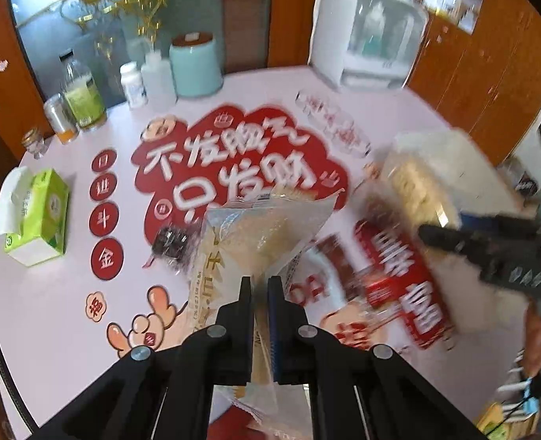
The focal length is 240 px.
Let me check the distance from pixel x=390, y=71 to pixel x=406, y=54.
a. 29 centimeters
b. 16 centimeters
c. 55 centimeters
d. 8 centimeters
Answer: d
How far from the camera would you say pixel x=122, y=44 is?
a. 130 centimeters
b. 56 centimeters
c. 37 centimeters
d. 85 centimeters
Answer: c
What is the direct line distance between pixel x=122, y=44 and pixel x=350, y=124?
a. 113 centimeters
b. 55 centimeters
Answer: b
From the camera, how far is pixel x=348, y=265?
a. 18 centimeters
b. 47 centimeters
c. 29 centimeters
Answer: c
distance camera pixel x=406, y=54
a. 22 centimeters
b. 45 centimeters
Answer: b
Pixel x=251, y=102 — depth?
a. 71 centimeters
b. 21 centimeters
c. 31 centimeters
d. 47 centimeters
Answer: d
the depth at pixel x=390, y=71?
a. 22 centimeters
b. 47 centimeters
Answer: b
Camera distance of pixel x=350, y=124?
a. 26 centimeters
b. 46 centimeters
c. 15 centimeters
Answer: b
